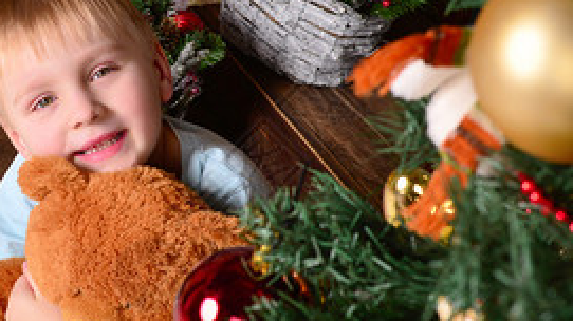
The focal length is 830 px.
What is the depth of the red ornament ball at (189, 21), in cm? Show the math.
Opposite edges: (174, 22), (203, 22)
True size ≈ 5.3 cm
Size in pixels = 203 − 174 = 29 px
Depth = focal length × true size ÷ size in pixels = 830 × 5.3 ÷ 29 = 151.7 cm
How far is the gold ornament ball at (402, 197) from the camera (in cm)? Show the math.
Opposite edges: (426, 169), (385, 219)
True size ≈ 6.2 cm
Size in pixels = √((426 − 385)² + (219 − 169)²) = 65 px
Depth = focal length × true size ÷ size in pixels = 830 × 6.2 ÷ 65 = 79.2 cm
